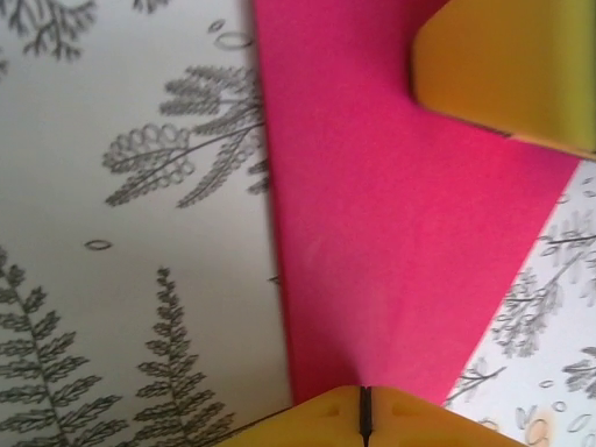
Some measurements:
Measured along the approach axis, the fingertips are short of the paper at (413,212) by 23 mm.
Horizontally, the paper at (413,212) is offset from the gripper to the right.
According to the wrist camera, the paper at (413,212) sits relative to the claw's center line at 34 mm up.
